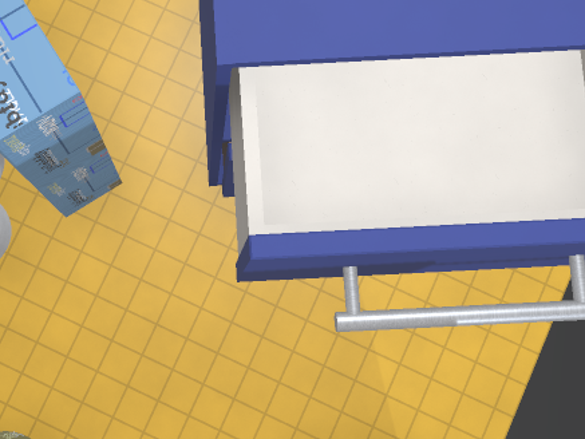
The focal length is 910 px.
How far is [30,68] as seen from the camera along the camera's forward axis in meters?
0.479

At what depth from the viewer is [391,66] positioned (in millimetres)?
612

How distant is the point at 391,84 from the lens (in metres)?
0.610

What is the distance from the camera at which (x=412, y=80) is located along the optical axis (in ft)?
2.008

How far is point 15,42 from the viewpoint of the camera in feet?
1.576

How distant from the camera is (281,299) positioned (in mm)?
757

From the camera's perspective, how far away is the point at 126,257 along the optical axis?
2.454ft

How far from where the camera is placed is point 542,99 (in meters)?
0.619

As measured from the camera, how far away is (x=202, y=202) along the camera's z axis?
2.497 feet
